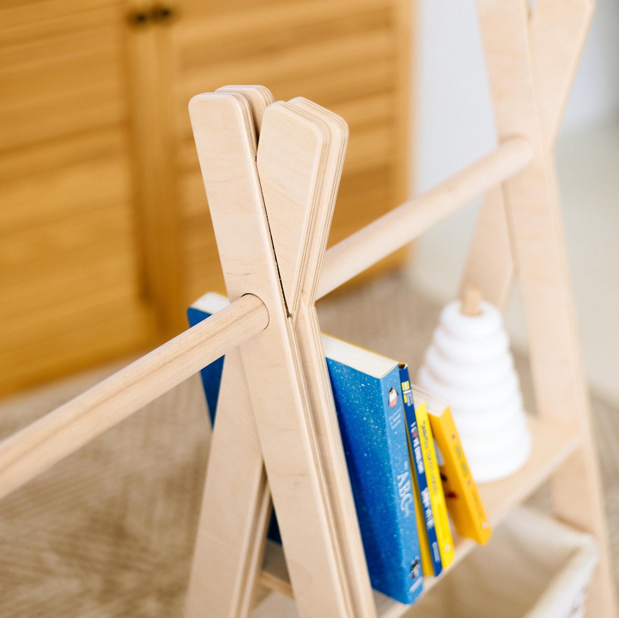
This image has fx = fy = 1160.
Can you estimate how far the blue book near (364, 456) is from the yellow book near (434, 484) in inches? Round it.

4 inches

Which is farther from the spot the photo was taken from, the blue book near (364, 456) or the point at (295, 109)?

The blue book near (364, 456)

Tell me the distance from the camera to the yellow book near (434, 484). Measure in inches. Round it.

44 inches

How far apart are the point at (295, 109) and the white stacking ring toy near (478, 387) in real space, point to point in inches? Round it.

19 inches

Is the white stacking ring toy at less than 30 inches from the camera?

Nope

